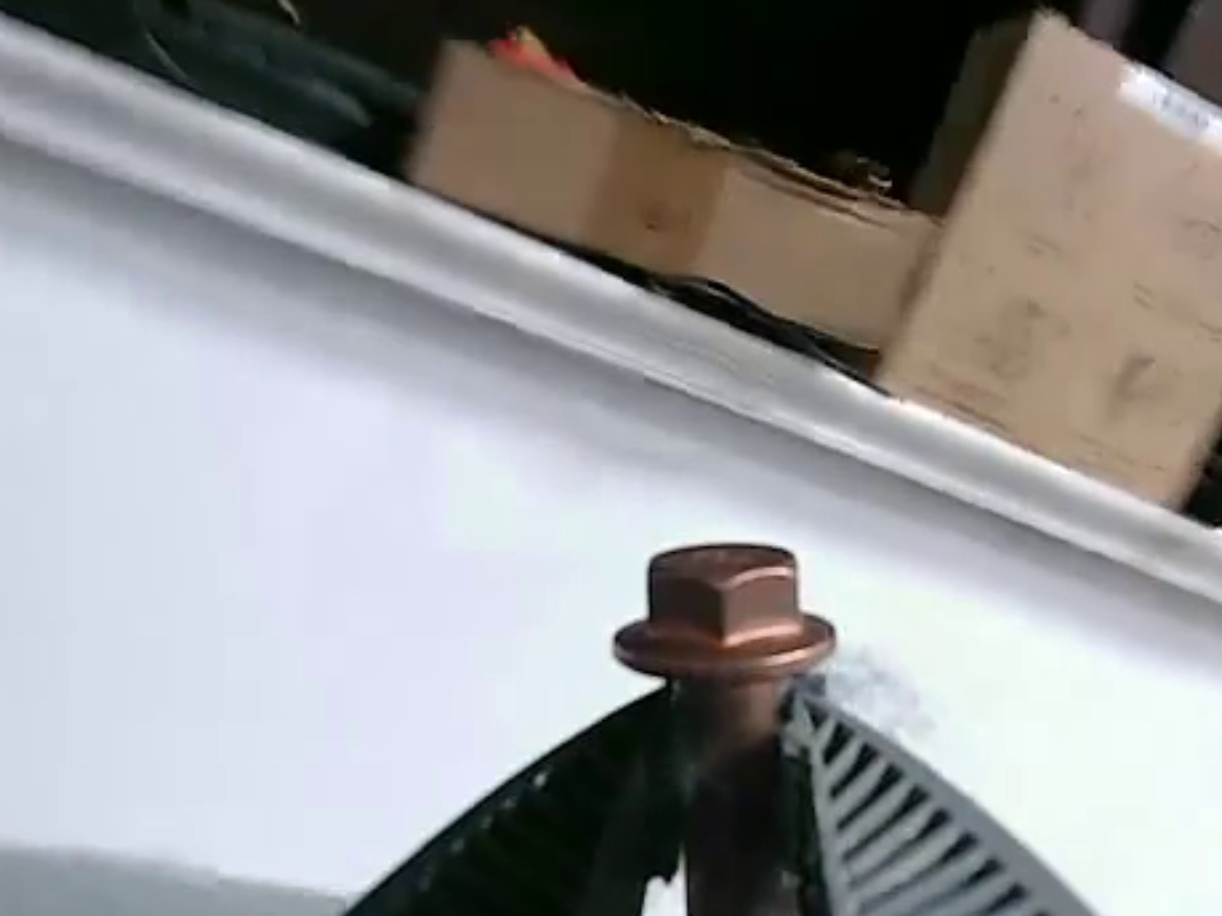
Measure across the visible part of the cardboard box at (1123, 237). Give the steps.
Physical size: about 17.3 cm
Edges: (1030, 448), (1188, 93)
Apparent size = sqrt((1188 - 1030)^2 + (448 - 93)^2) = 389 px
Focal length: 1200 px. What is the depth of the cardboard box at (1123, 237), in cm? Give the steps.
Depth = focal length * physical size / apparent size = 1200 * 17.3 / 389 = 53.4 cm
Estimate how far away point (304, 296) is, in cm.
41.7
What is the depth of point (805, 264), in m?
0.49
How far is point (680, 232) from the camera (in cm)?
47.3
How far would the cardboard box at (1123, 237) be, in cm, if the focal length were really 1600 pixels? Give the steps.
Depth = focal length * physical size / apparent size = 1600 * 17.3 / 389 = 71.2 cm
